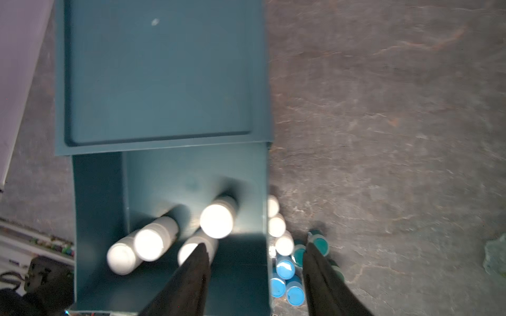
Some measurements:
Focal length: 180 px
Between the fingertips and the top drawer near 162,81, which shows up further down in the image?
the fingertips
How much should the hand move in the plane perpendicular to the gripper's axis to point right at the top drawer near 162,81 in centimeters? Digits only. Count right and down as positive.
-7.4, -7.3
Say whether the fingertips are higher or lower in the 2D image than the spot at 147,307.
higher
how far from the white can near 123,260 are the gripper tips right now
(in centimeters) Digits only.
17.4
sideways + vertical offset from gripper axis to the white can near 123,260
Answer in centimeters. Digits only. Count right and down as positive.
-13.8, 8.9
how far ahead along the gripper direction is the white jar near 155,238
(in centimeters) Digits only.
6.6
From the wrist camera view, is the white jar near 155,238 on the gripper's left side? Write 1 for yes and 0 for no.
1
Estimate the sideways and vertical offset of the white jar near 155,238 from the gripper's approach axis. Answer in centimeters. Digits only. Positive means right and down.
-10.3, 6.8
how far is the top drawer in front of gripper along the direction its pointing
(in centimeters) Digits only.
8.7
